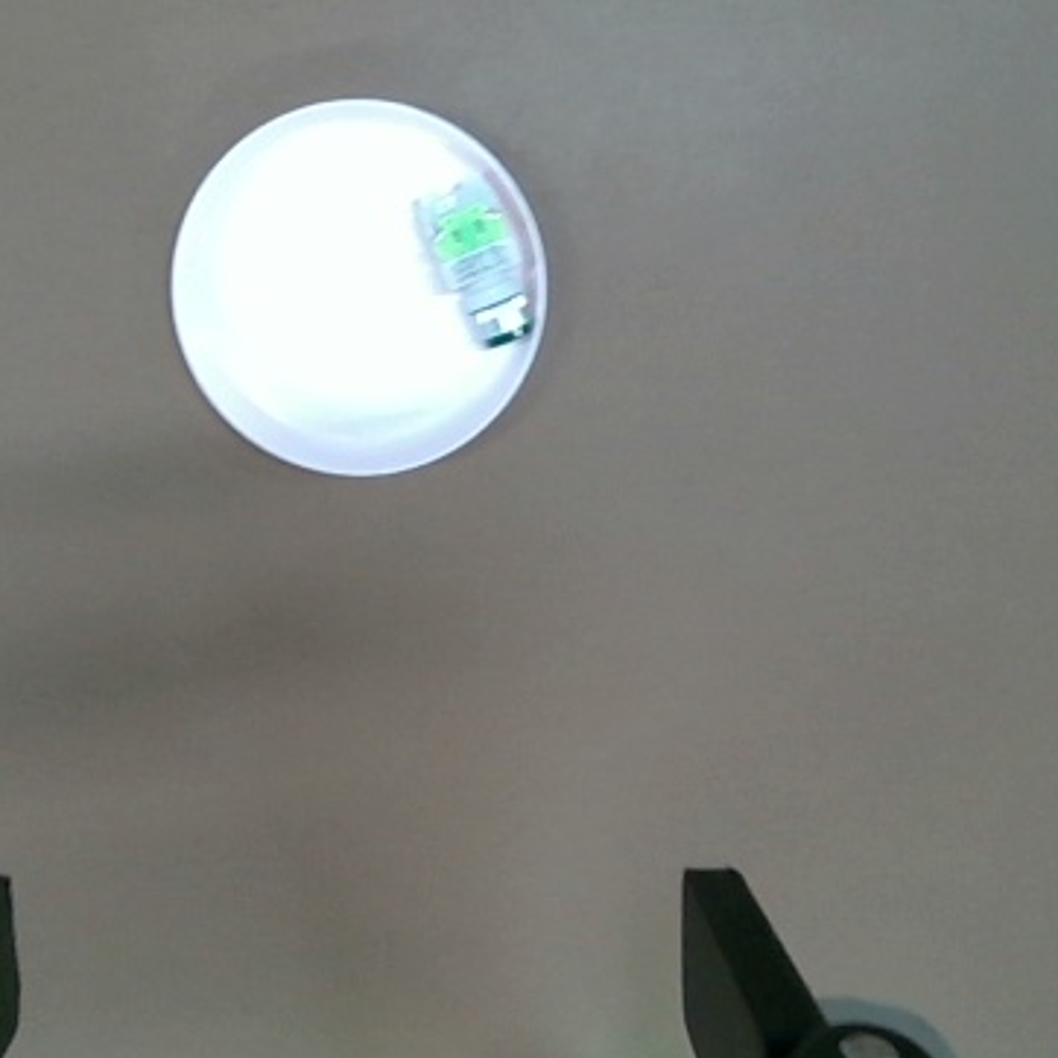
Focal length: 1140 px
> Is the small white plate at [322, 331] too wide for the robot's fingers, which open to 40 centimetres?
1) Yes
2) No
2
> In this wrist photo, which way must the small white plate at [322, 331] be shifted sideways to sit at the horizontal centre?
1) left
2) right
2
